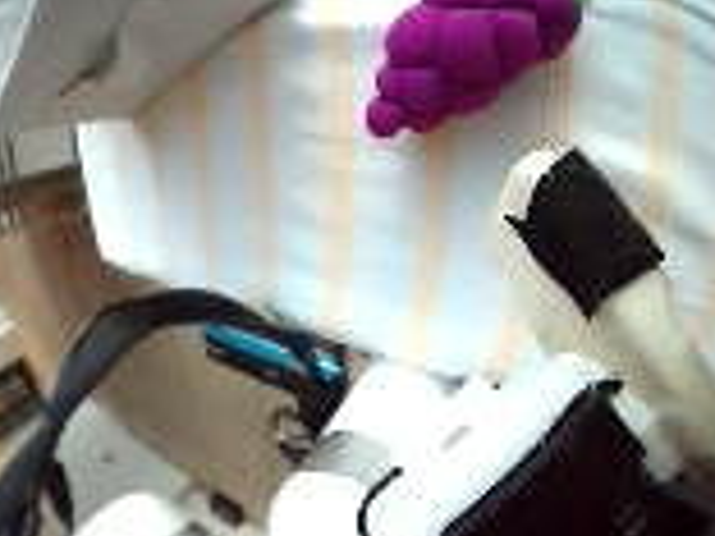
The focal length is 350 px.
point x=126, y=281 distance from viewpoint: 1.787 m
distance camera to point x=378, y=382: 0.281 m
point x=222, y=318 distance to camera: 0.270 m
additional distance point x=126, y=373 beyond point x=38, y=34: 2.234 m
3D dist point x=126, y=373 to point x=378, y=382: 2.863 m
point x=158, y=515 vs point x=121, y=419 farther: Point x=121, y=419
